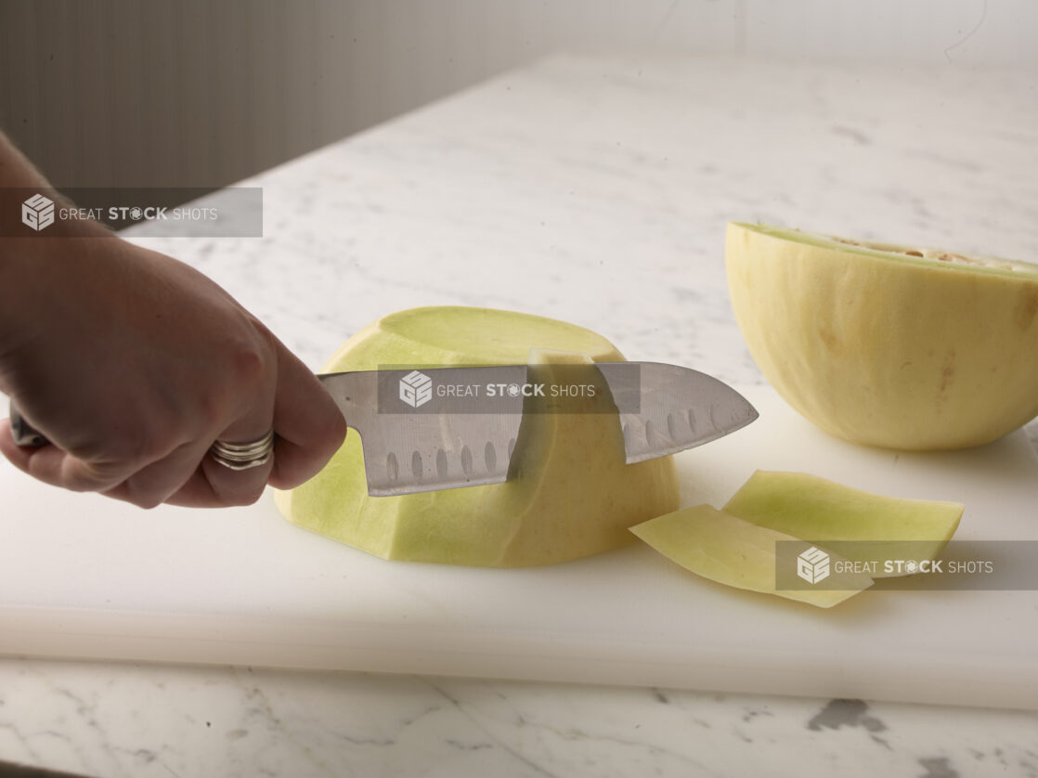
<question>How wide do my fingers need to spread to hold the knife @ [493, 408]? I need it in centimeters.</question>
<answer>4</answer>
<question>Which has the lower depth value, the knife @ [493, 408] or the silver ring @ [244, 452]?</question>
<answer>silver ring</answer>
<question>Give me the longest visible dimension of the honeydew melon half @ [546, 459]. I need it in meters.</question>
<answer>0.16</answer>
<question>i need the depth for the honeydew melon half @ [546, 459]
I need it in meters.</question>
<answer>0.61</answer>
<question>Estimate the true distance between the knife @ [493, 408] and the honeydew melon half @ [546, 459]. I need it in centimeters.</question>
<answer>3</answer>
